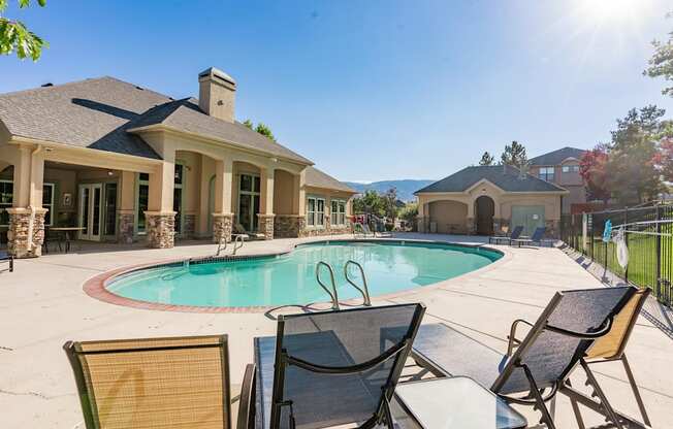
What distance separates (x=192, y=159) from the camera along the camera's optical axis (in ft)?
55.7

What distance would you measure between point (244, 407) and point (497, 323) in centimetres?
432

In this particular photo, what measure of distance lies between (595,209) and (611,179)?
3.91 meters

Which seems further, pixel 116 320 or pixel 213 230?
pixel 213 230

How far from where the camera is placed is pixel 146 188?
15.2m

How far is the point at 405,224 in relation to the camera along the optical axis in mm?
30141

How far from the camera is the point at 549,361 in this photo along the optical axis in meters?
2.32

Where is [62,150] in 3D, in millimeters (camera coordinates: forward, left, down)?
(10609, 8225, -1936)

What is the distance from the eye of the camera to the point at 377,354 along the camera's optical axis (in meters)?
1.87

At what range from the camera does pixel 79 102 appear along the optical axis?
44.2 ft

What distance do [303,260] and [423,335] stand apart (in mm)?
10531

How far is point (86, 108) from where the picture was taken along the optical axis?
13.3 m

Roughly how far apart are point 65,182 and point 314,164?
1206 cm

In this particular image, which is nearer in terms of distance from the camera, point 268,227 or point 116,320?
point 116,320

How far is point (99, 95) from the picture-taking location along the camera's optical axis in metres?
15.0

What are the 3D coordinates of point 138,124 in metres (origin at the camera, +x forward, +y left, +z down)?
(13.80, 7.71, -3.53)

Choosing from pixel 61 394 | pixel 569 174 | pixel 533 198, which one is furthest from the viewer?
pixel 569 174

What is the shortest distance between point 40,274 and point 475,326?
343 inches

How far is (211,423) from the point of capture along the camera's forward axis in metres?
1.59

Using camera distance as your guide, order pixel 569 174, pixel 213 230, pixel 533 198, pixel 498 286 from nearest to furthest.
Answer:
pixel 498 286, pixel 213 230, pixel 533 198, pixel 569 174

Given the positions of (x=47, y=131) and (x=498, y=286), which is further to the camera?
(x=47, y=131)

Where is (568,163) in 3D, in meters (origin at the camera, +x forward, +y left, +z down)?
(38.53, -25.26, -5.57)

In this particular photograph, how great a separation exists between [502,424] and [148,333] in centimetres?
405
